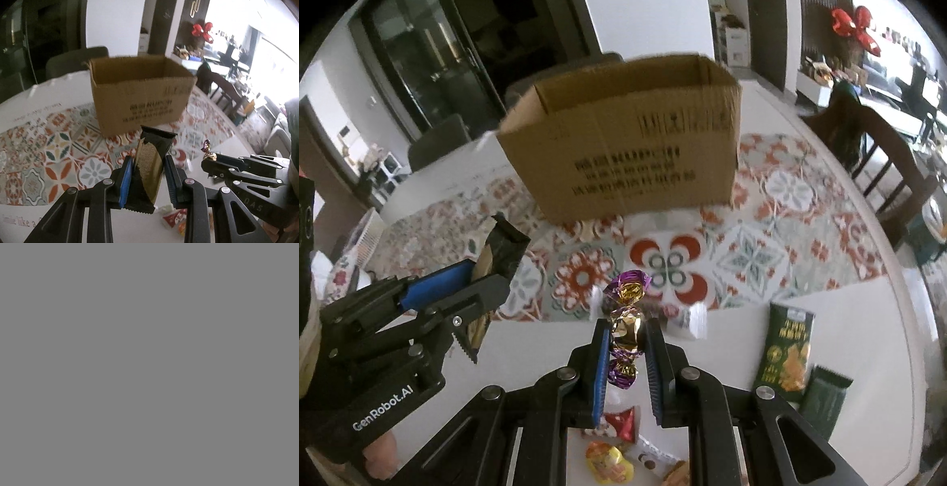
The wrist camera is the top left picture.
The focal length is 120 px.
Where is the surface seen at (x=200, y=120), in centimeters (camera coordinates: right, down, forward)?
(16.9, -0.3, 38.3)

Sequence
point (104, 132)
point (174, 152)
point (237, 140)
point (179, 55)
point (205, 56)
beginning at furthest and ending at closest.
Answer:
1. point (205, 56)
2. point (179, 55)
3. point (237, 140)
4. point (174, 152)
5. point (104, 132)

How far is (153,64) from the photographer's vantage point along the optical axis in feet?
1.114

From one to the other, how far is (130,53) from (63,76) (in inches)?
39.44

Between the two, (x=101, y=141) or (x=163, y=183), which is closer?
(x=163, y=183)

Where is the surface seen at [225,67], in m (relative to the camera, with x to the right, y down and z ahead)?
(2.085, -1.534, 2.667)

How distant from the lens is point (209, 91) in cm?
70.3

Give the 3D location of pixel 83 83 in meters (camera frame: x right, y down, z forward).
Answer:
(-0.275, -0.164, 0.444)

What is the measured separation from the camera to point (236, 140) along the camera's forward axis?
0.350 metres

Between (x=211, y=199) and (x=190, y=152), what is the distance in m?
0.244

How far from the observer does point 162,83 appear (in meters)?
0.226

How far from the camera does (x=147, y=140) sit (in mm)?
121

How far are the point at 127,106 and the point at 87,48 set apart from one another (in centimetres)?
53.6

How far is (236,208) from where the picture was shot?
45 millimetres

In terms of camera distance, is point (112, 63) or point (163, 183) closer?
point (163, 183)

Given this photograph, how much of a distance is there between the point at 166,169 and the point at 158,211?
15.6 centimetres

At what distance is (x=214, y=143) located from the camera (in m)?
0.325

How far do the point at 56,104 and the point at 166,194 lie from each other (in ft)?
1.449

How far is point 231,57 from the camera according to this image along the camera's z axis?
259.5 cm

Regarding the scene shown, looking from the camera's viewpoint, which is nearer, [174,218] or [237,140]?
[174,218]

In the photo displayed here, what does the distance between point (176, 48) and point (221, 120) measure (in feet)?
7.526

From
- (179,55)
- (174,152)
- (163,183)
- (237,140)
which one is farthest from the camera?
(179,55)

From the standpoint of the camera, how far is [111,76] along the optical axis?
311 millimetres
